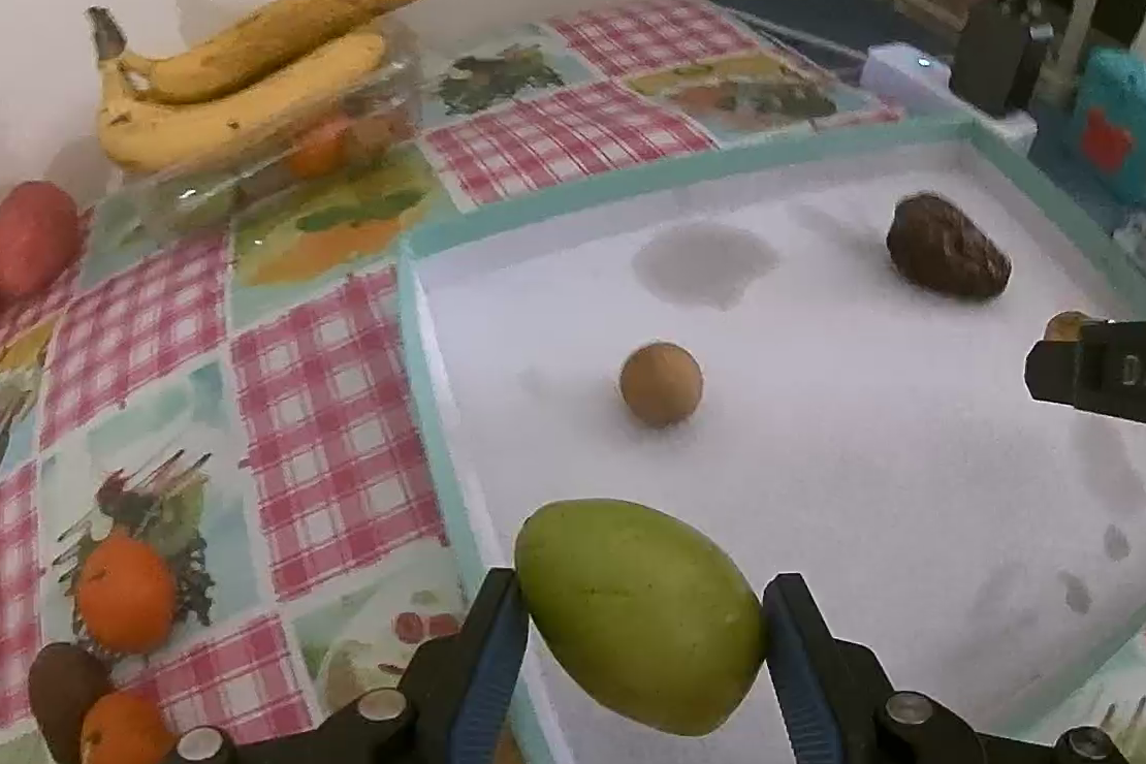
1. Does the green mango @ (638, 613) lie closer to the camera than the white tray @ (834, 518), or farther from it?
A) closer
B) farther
A) closer
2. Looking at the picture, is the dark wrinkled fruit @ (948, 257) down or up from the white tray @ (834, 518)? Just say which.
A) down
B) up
B) up
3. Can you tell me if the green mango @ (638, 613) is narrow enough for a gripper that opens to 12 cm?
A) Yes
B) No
A) Yes
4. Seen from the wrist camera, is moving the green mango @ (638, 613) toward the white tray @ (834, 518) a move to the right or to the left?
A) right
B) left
A) right
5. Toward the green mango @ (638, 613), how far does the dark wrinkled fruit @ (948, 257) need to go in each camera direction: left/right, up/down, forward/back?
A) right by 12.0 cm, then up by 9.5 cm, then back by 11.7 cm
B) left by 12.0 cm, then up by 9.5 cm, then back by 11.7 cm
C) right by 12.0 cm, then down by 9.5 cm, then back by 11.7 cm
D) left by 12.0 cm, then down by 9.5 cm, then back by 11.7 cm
D) left by 12.0 cm, then down by 9.5 cm, then back by 11.7 cm
